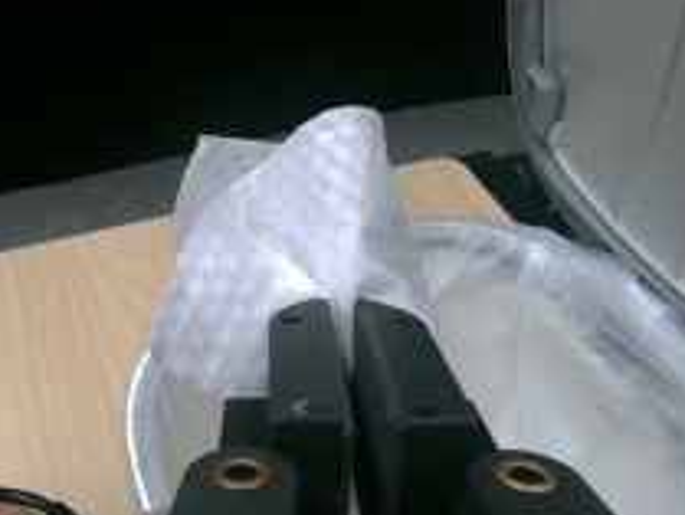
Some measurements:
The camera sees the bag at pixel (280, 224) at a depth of 13.7cm.
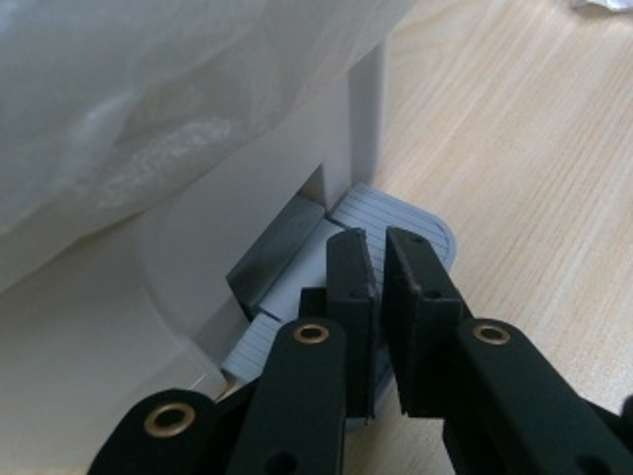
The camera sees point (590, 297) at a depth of 11.7cm.
